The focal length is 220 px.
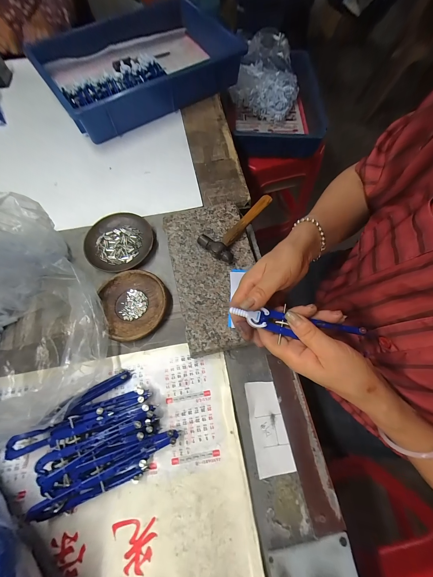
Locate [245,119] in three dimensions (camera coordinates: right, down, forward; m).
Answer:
(0.095, -0.563, 0.734)

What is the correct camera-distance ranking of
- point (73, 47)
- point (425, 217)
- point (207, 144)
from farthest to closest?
point (73, 47)
point (207, 144)
point (425, 217)

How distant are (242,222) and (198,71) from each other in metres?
0.401

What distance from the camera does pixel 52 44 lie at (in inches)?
24.04

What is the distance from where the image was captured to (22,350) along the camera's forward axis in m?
0.336

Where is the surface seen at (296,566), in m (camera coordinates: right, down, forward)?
(0.088, 0.305, 0.242)

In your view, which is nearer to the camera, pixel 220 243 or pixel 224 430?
pixel 224 430

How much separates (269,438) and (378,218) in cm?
31.8

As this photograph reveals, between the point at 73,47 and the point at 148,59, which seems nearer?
the point at 148,59

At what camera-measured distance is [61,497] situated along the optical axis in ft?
0.828

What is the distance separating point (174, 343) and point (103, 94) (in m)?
0.625

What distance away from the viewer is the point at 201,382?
31.7 centimetres

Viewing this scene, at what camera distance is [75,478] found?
9.95 inches

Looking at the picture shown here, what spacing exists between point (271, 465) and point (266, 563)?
90 mm

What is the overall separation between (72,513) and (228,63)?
32.85 inches

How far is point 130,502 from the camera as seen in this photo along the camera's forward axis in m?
0.272

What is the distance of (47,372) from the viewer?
0.325m

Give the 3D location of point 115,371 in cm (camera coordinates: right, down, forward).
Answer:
(-14.8, 12.3, 32.4)

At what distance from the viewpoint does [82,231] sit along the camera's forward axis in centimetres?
40.8

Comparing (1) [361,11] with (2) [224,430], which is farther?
(1) [361,11]

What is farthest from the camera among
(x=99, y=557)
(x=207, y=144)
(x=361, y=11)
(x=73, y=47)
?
(x=361, y=11)

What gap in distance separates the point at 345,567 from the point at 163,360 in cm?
30.8

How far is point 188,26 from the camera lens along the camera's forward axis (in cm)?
67.4
